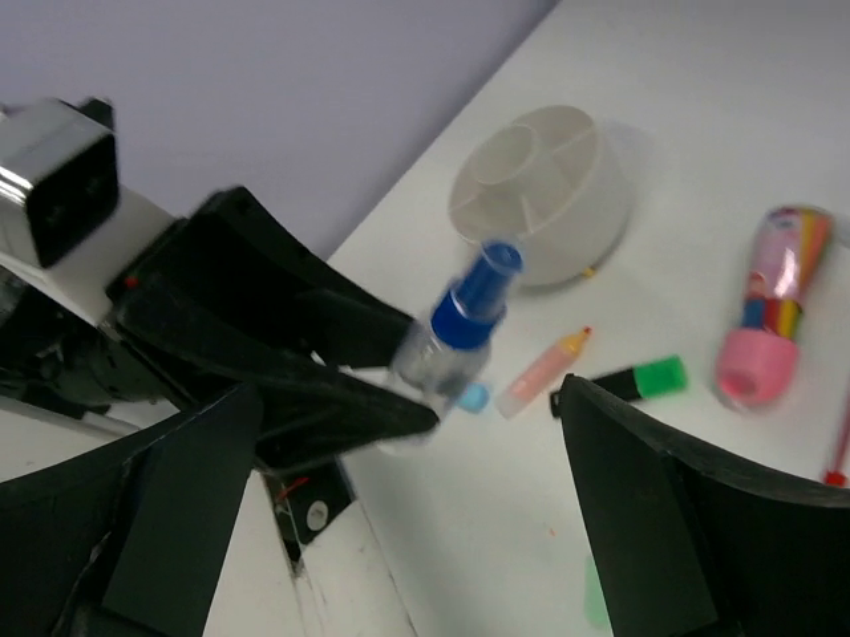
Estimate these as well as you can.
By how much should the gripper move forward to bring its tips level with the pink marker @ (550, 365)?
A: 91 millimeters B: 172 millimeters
B
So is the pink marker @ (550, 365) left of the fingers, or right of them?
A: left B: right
B
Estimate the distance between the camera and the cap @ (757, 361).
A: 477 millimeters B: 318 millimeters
B
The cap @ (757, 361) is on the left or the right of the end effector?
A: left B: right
B
